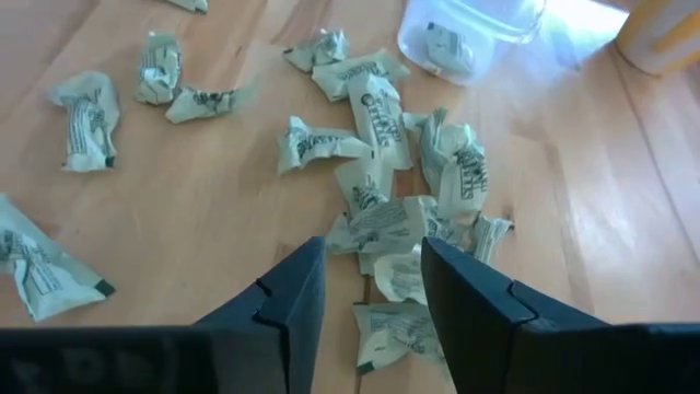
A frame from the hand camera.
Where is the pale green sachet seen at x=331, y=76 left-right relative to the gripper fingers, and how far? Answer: left by 2.0 centimetres
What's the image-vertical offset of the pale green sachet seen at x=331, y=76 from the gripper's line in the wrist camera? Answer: up by 4.7 centimetres
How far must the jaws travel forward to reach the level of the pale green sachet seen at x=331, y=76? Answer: 13.0 centimetres
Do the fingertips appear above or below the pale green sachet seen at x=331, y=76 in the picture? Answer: below
